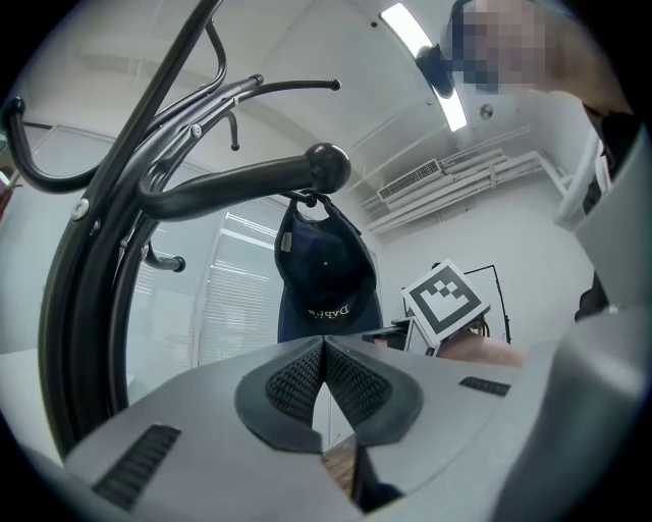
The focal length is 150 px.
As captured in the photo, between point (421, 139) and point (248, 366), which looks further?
point (421, 139)

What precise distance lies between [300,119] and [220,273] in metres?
1.686

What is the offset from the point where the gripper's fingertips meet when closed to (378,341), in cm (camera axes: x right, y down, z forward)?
(5.0, 3.5, 4.4)

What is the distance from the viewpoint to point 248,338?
84.5cm

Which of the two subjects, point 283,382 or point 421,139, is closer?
point 283,382

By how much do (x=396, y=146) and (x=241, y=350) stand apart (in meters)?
2.521

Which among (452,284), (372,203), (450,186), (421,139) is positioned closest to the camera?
(452,284)

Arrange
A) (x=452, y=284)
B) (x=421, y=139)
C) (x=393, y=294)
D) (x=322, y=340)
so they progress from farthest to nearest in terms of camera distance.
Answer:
1. (x=393, y=294)
2. (x=421, y=139)
3. (x=452, y=284)
4. (x=322, y=340)

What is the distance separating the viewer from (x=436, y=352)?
10.3cm

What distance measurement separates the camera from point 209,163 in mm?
911

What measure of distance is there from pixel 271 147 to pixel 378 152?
1.299 m

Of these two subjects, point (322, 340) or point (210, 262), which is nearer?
point (322, 340)

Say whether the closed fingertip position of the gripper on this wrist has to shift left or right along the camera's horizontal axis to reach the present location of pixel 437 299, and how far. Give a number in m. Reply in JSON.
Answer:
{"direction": "right", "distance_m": 0.098}

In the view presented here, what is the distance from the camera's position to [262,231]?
1110 mm

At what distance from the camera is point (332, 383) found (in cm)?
8.8

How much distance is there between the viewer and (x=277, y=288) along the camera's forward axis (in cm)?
108.2

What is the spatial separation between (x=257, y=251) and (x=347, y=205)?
148.6 cm

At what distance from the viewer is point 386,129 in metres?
1.368

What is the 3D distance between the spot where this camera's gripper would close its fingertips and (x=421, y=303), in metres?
0.088

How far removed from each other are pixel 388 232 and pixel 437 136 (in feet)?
5.177

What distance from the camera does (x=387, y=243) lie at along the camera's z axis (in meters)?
2.406

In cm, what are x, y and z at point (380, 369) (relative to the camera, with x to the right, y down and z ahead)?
(2.6, 5.2, 6.2)

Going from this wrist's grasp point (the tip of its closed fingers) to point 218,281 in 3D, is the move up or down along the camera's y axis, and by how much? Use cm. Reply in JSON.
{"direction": "down", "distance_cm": 7.4}

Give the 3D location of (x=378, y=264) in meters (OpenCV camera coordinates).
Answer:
(0.795, 0.055, 2.245)

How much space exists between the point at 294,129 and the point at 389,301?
2568 millimetres

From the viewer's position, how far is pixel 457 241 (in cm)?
165.9

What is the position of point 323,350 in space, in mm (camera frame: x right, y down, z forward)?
(-1, 62, 97)
